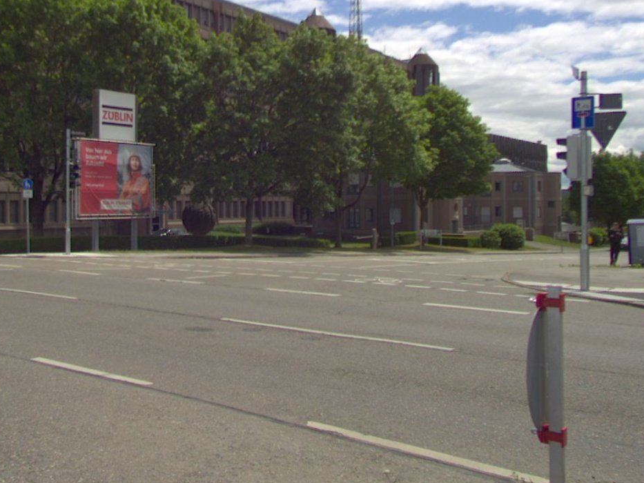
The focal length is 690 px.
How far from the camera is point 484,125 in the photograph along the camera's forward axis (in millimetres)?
49630

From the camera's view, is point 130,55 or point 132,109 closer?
point 132,109

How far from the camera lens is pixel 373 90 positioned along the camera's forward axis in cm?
3841

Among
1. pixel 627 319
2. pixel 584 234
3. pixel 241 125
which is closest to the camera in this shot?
pixel 627 319

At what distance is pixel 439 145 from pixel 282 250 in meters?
18.2

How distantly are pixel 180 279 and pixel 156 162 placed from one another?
18829 millimetres

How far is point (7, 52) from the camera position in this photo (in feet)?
95.7

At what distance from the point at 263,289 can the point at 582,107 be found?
7426 mm

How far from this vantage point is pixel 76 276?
14.8 metres

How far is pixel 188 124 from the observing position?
107ft

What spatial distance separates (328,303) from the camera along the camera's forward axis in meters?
11.2

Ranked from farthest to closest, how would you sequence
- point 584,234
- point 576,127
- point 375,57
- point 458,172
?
1. point 584,234
2. point 458,172
3. point 375,57
4. point 576,127

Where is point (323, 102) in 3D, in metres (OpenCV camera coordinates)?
(0.04, -6.03, 31.01)

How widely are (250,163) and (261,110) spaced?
5926 mm

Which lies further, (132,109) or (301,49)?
(301,49)

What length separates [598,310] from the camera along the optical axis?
11.9 m

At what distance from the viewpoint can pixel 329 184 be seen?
40294mm

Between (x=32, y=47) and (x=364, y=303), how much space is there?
81.7 feet

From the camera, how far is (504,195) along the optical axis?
224ft

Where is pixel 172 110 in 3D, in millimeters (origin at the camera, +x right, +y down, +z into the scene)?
(-7208, -6236, 32697)

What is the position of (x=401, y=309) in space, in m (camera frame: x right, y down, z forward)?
(1.11, 0.95, 10.67)

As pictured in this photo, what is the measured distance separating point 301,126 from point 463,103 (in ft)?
70.0

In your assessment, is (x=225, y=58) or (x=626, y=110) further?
(x=225, y=58)
